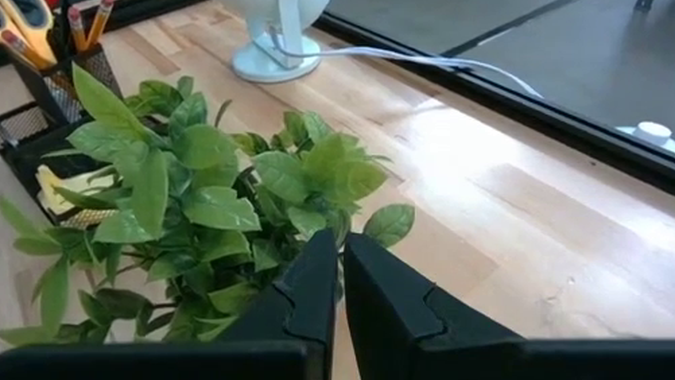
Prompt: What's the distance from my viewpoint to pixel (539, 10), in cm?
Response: 258.9 cm.

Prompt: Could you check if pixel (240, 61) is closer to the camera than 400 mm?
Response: No.

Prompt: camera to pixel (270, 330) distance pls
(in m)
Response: 0.061 m.

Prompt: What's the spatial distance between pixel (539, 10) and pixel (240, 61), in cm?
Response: 260.8 cm.

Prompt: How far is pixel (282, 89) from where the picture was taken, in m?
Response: 0.463 m.

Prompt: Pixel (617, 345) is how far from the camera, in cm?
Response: 3.9 cm.

